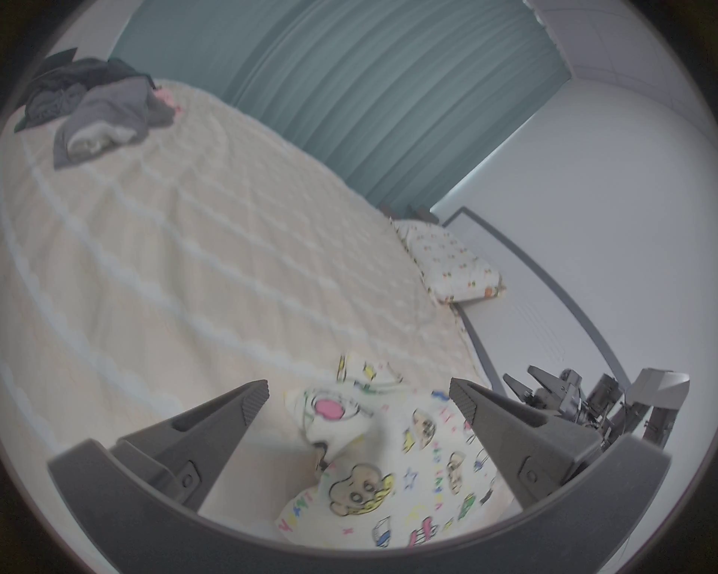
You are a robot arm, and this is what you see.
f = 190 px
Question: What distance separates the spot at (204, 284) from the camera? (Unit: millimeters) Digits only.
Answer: 169

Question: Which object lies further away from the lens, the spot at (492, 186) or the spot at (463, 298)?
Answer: spot at (492, 186)

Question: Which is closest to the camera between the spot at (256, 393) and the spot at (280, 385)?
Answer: spot at (256, 393)

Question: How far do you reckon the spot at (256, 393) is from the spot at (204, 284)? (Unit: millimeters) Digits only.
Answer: 149

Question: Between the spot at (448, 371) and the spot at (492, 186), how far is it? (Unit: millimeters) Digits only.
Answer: 1338

